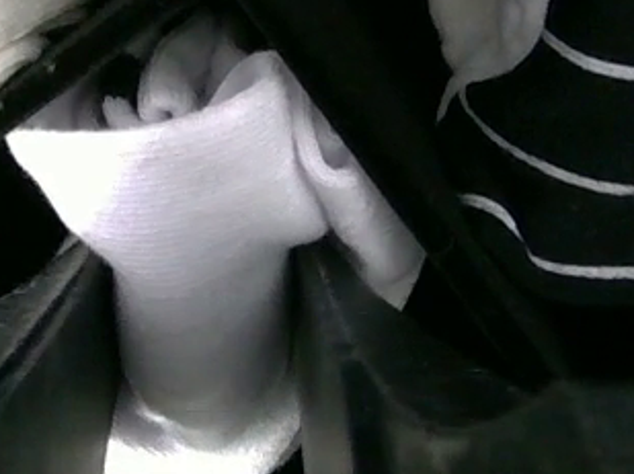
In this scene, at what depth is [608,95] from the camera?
104 millimetres

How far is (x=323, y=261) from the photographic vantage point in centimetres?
12.4

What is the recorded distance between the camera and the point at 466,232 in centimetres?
11.5

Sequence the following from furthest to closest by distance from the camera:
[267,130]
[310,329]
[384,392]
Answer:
[310,329], [267,130], [384,392]

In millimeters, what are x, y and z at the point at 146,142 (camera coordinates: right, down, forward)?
(-22, -12, 100)

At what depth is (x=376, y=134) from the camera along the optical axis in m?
0.102

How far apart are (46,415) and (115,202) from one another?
0.028m

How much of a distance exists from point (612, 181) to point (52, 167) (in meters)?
0.075

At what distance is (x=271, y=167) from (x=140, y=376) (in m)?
0.046

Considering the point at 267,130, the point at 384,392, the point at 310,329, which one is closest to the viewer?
the point at 384,392

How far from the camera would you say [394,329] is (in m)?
0.099

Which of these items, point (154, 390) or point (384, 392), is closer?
point (384, 392)

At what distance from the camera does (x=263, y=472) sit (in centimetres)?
14.2

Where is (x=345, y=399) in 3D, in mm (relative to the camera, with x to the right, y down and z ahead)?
(3, 18, 93)

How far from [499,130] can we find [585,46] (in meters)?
0.018

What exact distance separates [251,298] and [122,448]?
38 millimetres

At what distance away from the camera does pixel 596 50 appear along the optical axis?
0.103m

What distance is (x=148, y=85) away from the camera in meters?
0.107

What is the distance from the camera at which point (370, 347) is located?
93mm

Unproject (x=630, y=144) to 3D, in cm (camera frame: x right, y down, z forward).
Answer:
(4.1, -1.2, 10.8)

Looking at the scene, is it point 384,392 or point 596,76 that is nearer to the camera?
point 384,392
